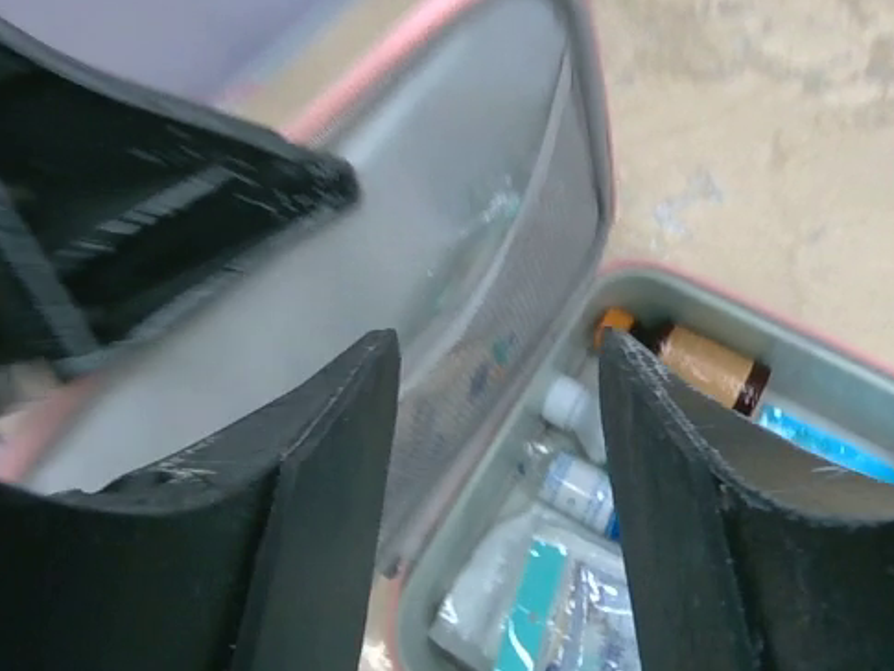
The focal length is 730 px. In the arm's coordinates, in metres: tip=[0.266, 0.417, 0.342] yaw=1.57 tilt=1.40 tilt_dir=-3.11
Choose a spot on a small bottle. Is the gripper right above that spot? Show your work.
Small bottle: at (717, 371)
Going straight down, the gripper lands at: (576, 545)
Error right in the picture ≈ 0.084 m
Error up in the picture ≈ 0.089 m
Picture right, in the arm's axes = (cos(yaw), sin(yaw)) = (cos(1.57), sin(1.57)) = (0.001, 1.000)
Picture up, in the arm's axes = (-sin(yaw), cos(yaw)) = (-1.000, 0.001)
Move = error right × picture right + error up × picture up = 0.084 × (0.001, 1.000) + 0.089 × (-1.000, 0.001) = (-0.089, 0.084) m
Goal = tip + move = (0.266, 0.417) + (-0.089, 0.084) = (0.177, 0.501) m
Distance to move = √((-0.089)² + 0.084²) = 0.122 m
Lined up (within 0.02 m)? 0.122 ≥ 0.02, so no
